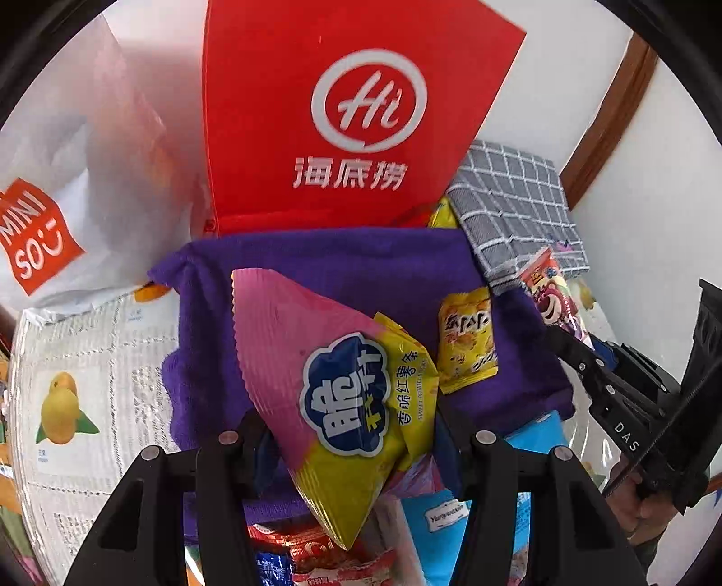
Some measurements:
> Of the two, the bear-printed candy packet located at 548,293 and the pink-and-yellow sweet potato stick bag located at 334,400, which is closest to the camera? Tell me briefly.
Going with the pink-and-yellow sweet potato stick bag.
> Hey, which is nearer the camera, pixel 535,140 or the purple towel located at 315,270? Tell me briefly.
The purple towel located at 315,270 is nearer the lens.
> Give me the depth of the small yellow snack packet located at 467,342. Tell me briefly.
Its depth is about 20.9 cm.
> I want to know how far the folded grey checked cloth located at 515,211 is from the camera. Tell me briefly.
32.2 cm or so.
> The red paper bag located at 342,117 vs pixel 359,509: how much deeper into the scene is the first? Tell me briefly.
Roughly 8.0 cm farther from the camera.
> Estimate how far from the lens pixel 222,161 is. Tell me briefly.
Roughly 15.9 cm.
> Quick one: depth of pixel 393,274? Tell me briefly.
Roughly 27.4 cm from the viewpoint.
